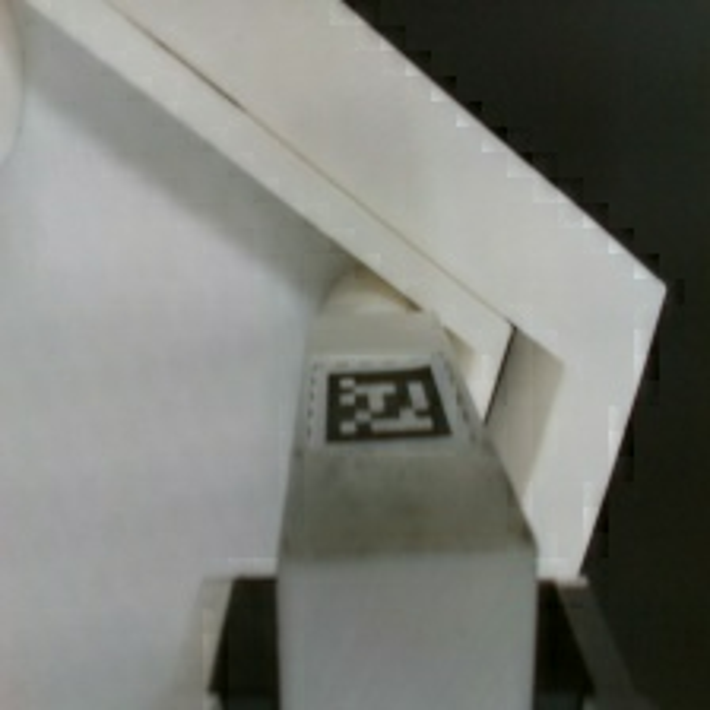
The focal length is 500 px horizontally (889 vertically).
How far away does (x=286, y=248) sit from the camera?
14.2cm

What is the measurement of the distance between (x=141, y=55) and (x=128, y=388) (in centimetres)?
6.0

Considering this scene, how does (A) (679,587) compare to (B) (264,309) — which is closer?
(B) (264,309)

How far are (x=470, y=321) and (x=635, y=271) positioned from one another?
4.2 cm

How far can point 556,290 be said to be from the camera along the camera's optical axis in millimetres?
122

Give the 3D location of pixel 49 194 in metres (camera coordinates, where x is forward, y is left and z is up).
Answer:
(0.135, 0.083, 0.023)

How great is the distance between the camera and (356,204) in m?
0.114

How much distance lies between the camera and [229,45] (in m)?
0.107

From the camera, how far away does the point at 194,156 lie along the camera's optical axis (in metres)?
0.136

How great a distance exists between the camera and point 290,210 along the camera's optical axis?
14.0 cm

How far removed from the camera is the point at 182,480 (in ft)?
0.492

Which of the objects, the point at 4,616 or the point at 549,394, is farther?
the point at 4,616

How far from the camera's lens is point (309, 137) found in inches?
4.37

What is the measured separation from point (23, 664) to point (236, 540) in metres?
0.069

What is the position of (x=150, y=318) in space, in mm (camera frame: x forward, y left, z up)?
(142, 59, 5)

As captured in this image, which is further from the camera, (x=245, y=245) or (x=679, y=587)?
(x=679, y=587)

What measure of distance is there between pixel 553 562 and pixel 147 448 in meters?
0.116
